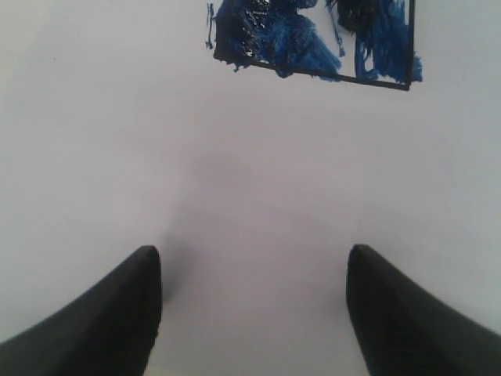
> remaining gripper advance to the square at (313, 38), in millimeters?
Approx. 72 mm.
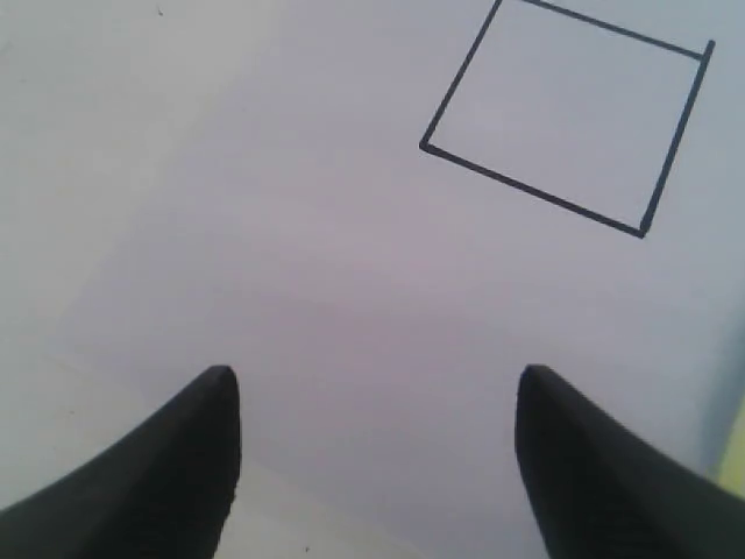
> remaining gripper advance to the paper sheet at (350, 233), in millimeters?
Approx. 116 mm.
